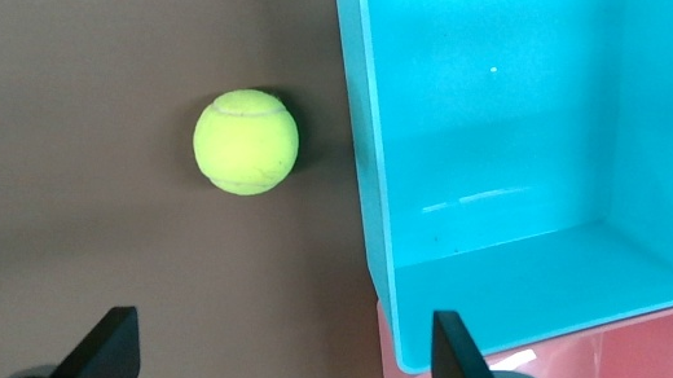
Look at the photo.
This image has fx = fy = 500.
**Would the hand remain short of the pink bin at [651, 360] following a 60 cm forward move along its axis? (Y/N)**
N.

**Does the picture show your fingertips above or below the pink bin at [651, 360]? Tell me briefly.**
In the picture, the fingertips are above the pink bin at [651, 360].

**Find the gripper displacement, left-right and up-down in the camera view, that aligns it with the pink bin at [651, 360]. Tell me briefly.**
Just 29.4 cm right and 15.9 cm down.

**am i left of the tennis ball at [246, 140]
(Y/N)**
N.

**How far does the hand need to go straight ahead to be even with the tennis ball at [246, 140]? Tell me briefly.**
13.7 cm or so.

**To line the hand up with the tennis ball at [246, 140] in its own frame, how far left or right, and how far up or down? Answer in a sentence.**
It's 3.3 cm left and 4.4 cm up in the gripper's frame.

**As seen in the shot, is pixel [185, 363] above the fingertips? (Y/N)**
N.

